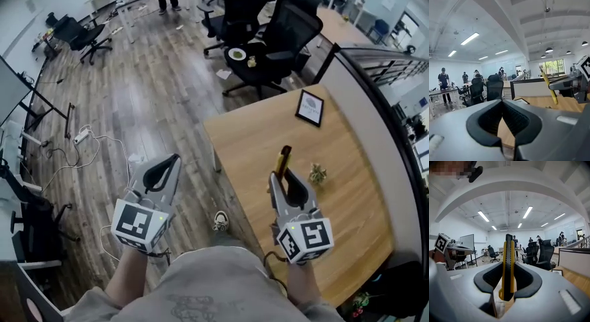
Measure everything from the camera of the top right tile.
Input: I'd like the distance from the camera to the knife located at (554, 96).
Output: The depth is 22.3 centimetres.
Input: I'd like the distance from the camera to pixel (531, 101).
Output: The depth is 86.9 centimetres.
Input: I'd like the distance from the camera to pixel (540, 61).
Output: The depth is 608.8 centimetres.
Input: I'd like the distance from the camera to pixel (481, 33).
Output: The depth is 288.6 centimetres.
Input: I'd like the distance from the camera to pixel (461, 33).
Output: The depth is 223.3 centimetres.
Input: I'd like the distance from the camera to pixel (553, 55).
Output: The depth is 562.0 centimetres.
